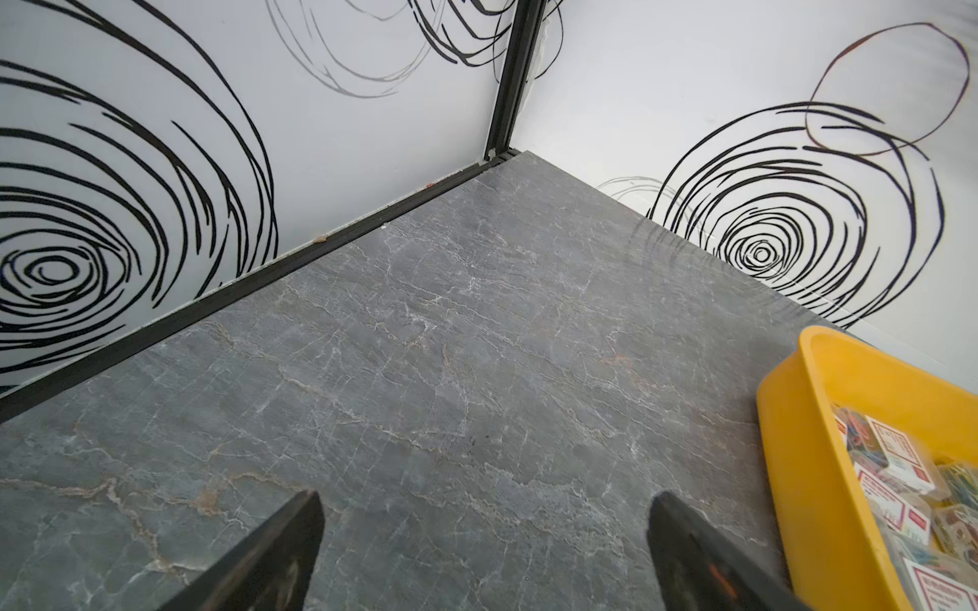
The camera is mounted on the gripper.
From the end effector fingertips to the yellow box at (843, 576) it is 228 millimetres.
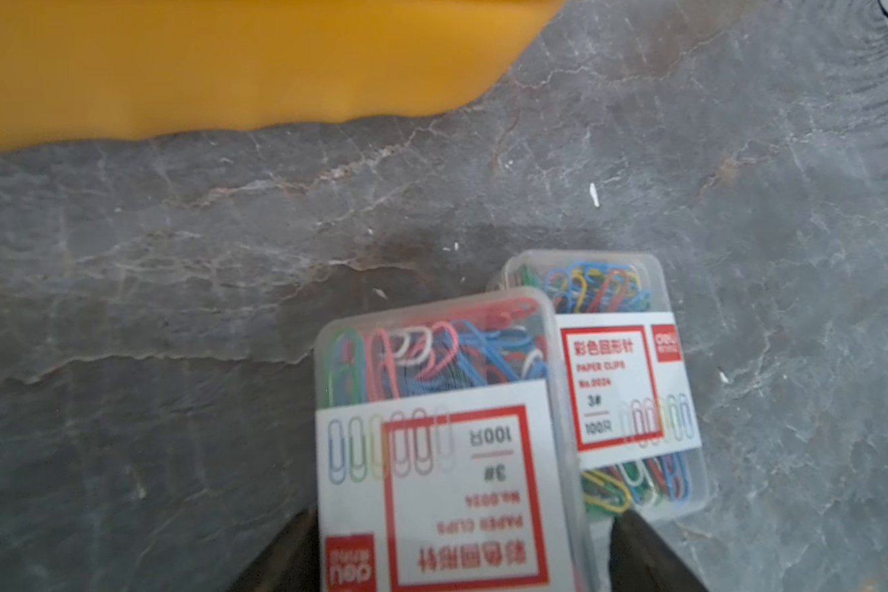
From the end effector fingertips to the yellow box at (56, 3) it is 105 millimetres.
